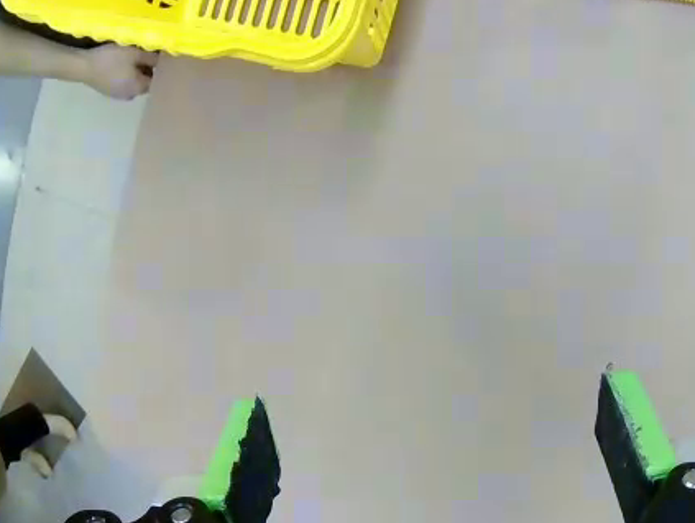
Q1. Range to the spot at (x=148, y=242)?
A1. 524 millimetres

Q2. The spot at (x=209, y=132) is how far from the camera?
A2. 496 millimetres

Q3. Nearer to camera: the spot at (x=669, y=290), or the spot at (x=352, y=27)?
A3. the spot at (x=352, y=27)

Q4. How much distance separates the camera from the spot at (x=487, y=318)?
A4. 449 millimetres

